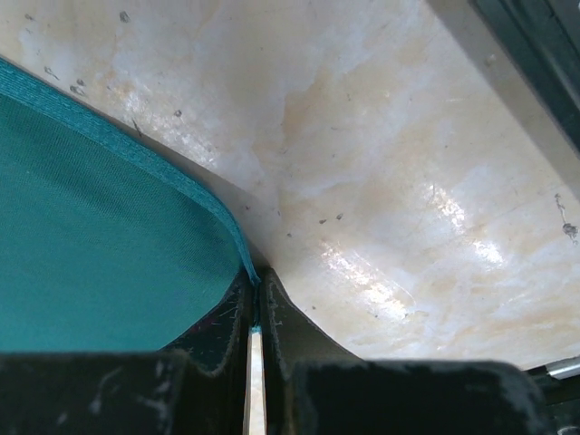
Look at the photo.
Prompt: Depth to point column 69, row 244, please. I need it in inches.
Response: Approx. 5.4 in.

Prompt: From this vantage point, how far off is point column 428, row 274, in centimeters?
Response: Approx. 14.8 cm.

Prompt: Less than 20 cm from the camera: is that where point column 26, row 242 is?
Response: Yes.

